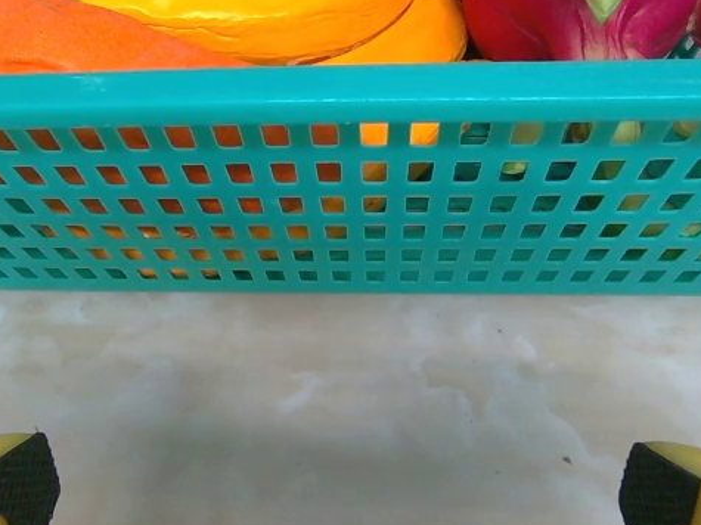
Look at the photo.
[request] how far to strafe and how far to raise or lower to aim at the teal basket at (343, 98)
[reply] Right 0.0 inches, up 2.1 inches.
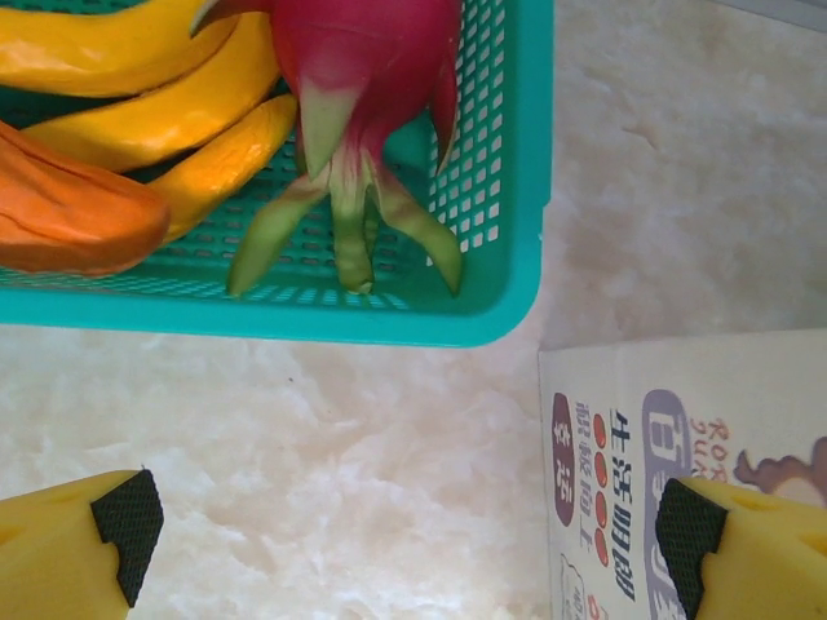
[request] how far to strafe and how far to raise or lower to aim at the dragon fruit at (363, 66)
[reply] Left 0.8 inches, up 2.8 inches.
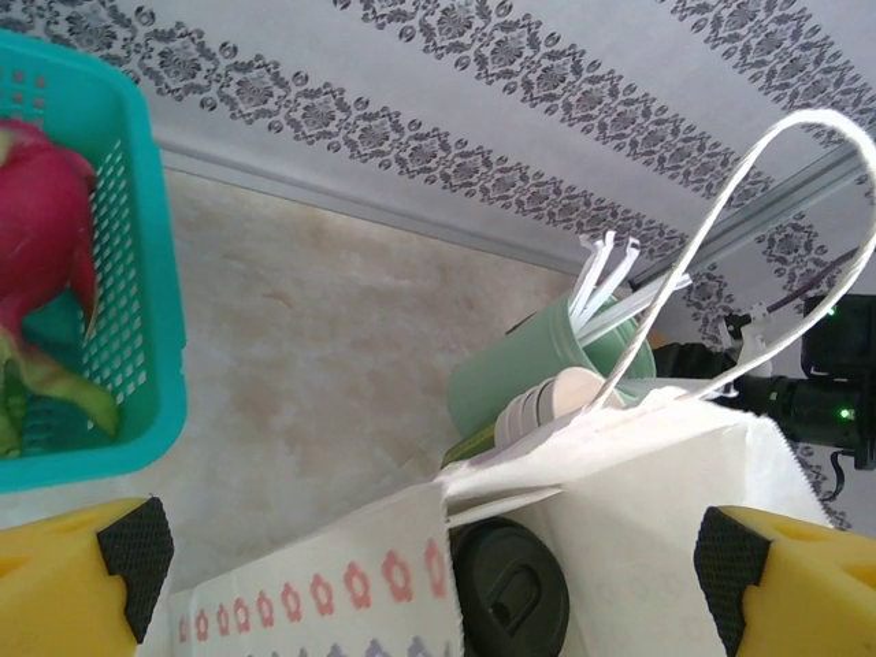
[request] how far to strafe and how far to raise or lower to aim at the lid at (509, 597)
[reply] Right 1.7 inches, down 7.7 inches.
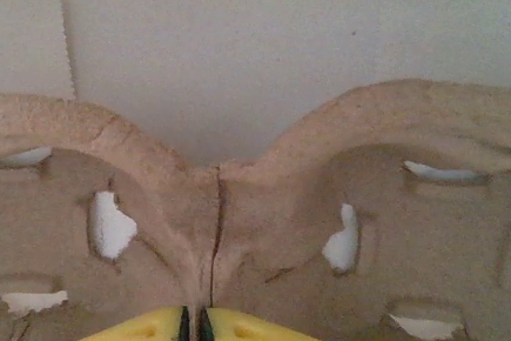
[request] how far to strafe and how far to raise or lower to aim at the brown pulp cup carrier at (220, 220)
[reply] Right 0.2 inches, up 0.6 inches.
